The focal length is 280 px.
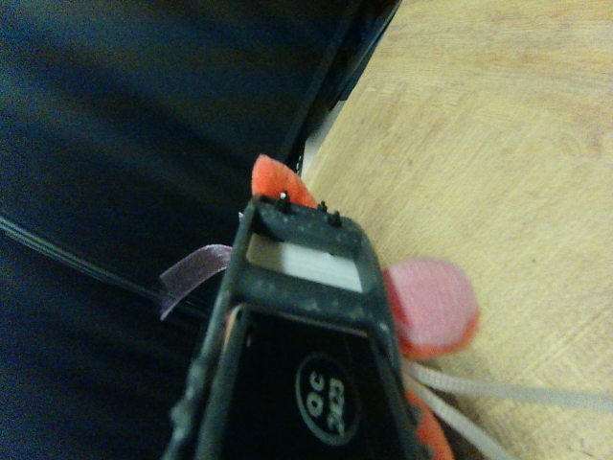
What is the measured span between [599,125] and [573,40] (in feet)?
0.251

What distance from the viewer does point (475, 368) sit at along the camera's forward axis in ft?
0.547

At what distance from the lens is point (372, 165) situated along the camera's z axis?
34.9 centimetres

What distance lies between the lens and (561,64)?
188mm

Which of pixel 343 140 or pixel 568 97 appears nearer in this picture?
pixel 568 97

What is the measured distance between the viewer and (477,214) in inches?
7.99

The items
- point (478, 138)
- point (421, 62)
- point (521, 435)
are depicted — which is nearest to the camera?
point (521, 435)

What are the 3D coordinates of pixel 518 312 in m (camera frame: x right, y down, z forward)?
(0.134, 0.060, 0.158)

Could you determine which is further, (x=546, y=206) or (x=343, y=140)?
(x=343, y=140)

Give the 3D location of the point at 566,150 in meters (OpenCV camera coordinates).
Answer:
(0.172, -0.035, 0.167)

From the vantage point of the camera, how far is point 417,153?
283 millimetres

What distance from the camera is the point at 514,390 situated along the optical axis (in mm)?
146

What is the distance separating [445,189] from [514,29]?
0.494ft

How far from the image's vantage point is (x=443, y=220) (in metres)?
0.226

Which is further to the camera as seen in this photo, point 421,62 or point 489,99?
point 421,62

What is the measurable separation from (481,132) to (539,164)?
58mm

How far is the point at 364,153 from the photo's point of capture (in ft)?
1.228

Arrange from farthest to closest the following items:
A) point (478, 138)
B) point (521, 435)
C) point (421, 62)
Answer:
point (421, 62) → point (478, 138) → point (521, 435)

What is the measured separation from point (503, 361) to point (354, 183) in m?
0.244

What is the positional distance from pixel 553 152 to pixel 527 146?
18mm

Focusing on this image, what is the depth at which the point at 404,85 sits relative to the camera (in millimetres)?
351

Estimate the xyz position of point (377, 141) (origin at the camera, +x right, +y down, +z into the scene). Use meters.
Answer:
(0.119, -0.085, 0.357)

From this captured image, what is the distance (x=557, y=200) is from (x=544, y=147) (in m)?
0.041
